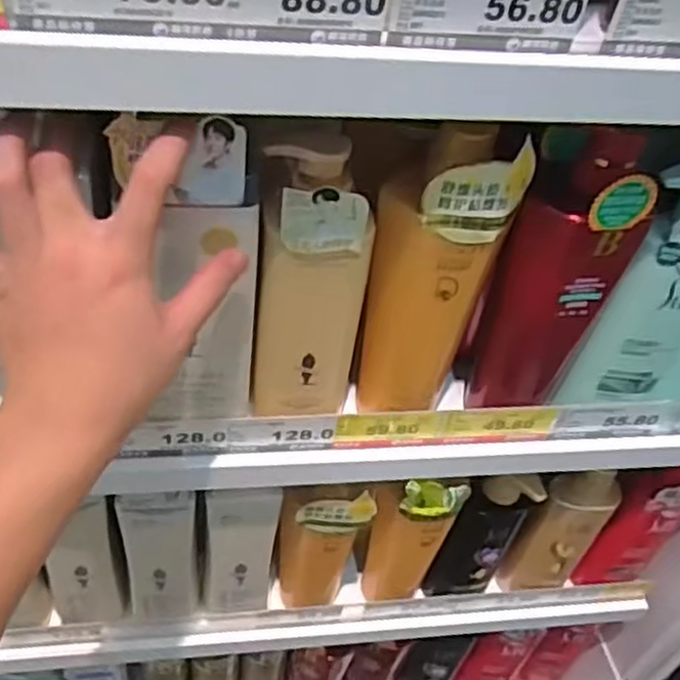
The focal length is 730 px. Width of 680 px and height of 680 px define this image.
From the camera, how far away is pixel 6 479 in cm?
32.2

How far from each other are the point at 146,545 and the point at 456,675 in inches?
21.09

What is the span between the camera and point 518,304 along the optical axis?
1.679 ft

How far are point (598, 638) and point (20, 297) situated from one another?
35.19 inches

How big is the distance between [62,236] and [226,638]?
0.551m

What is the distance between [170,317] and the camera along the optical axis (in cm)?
36.6

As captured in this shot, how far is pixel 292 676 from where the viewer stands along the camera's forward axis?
3.061 feet

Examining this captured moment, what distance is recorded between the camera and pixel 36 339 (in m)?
0.343

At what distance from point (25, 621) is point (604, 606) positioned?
63.6cm

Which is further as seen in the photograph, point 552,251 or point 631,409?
point 631,409

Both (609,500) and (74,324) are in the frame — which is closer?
(74,324)

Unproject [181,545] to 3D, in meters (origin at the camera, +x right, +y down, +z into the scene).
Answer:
(-0.143, 0.186, 0.646)

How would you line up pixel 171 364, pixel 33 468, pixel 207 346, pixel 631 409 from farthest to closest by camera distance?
pixel 631 409
pixel 207 346
pixel 171 364
pixel 33 468

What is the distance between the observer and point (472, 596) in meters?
0.794

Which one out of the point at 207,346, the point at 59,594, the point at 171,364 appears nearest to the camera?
the point at 171,364

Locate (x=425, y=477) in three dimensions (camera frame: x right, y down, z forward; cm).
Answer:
(7.7, 12.4, 65.8)

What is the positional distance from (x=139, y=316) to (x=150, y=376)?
1.21 inches

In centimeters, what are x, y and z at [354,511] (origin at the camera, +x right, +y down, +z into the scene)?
(1.3, 14.9, 62.8)

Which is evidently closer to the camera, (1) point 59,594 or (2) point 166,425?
(2) point 166,425

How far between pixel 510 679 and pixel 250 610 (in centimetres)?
47.7

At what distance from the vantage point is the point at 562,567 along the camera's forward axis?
2.513 feet

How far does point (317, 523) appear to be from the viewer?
0.629 meters

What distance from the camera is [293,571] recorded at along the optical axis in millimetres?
738
